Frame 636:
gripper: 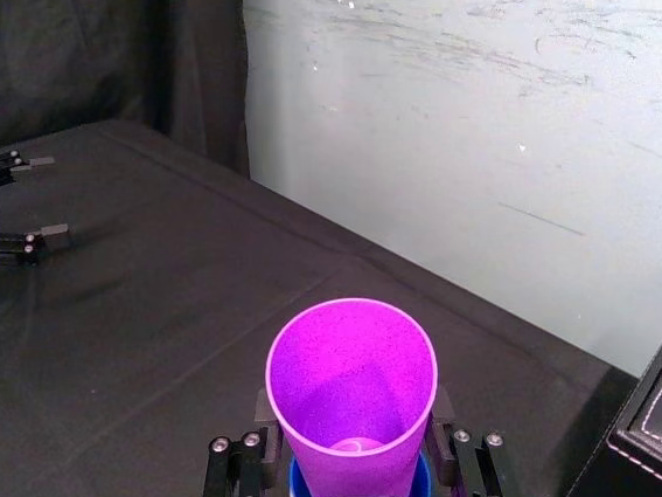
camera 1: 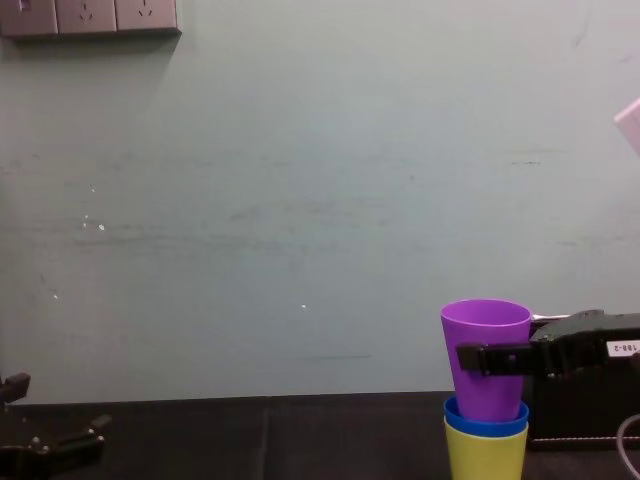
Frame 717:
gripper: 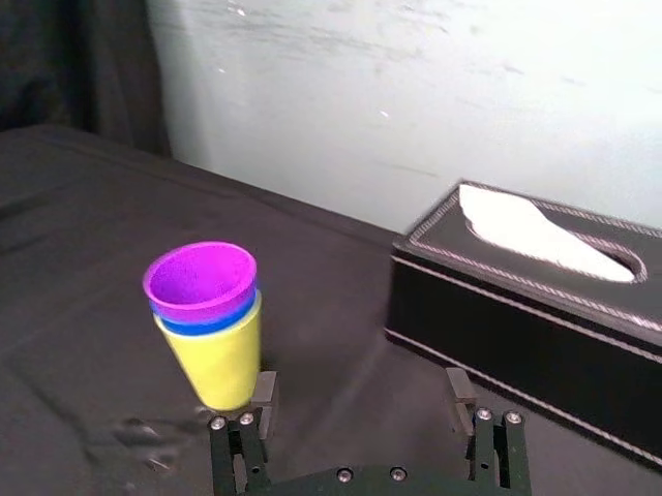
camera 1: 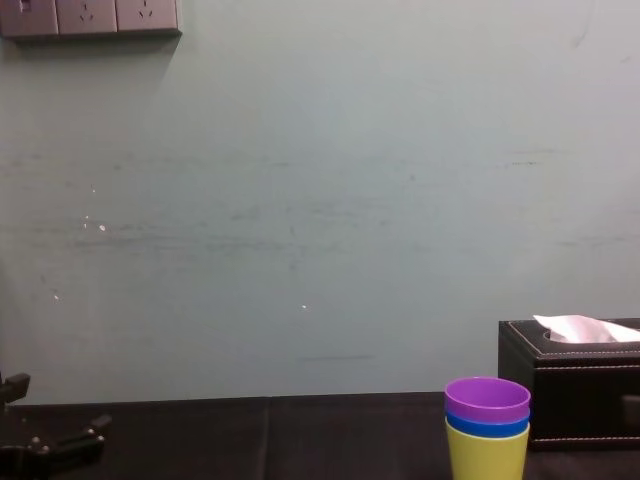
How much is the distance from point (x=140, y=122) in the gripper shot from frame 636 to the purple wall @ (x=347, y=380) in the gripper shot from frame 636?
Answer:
About 798mm.
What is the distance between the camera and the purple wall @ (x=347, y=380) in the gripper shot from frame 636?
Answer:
Approximately 192mm.
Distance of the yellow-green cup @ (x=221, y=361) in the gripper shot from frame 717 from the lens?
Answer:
That's 249mm.
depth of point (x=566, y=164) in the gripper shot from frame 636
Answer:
That's 584mm.
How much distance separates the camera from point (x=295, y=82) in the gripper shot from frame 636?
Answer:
Point (x=295, y=82) in the gripper shot from frame 636 sits about 883mm away.
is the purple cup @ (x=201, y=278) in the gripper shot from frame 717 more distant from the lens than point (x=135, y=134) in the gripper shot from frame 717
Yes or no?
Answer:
No.
